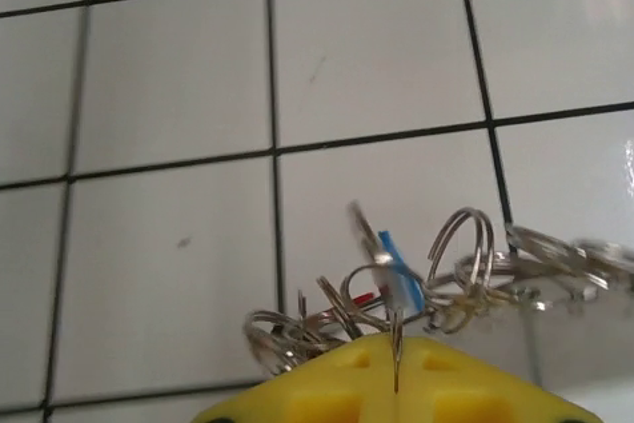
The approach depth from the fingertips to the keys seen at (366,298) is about 0.104m.
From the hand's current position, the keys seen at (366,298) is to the left.
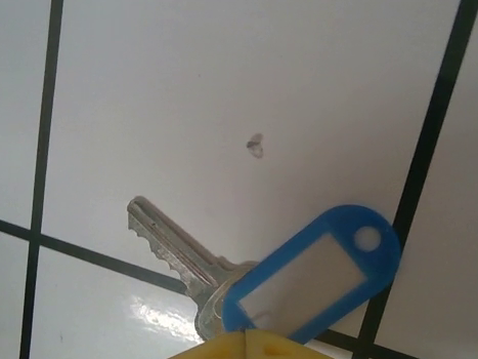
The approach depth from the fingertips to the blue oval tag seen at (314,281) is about 0.013m.
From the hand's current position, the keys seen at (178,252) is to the left.
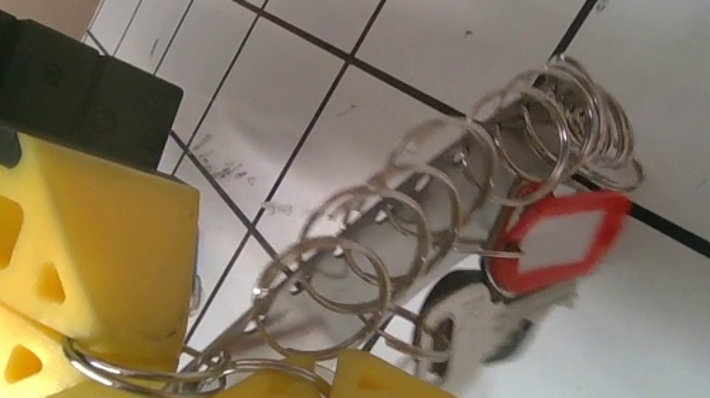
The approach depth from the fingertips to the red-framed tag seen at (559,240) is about 0.059m.
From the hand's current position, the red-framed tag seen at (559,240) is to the right.
